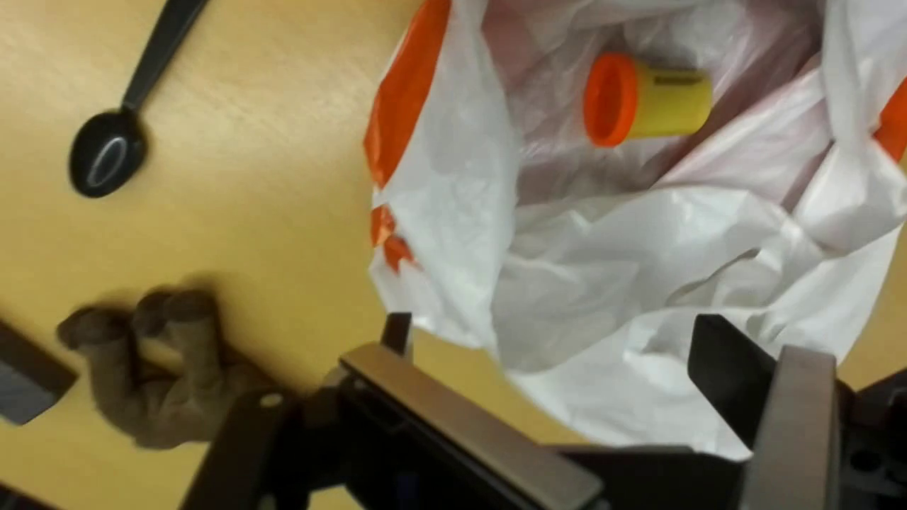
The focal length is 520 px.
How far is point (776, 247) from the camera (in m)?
0.32
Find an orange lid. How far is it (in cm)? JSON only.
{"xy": [611, 100], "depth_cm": 29.7}
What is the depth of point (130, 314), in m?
0.39
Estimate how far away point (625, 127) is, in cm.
28.8
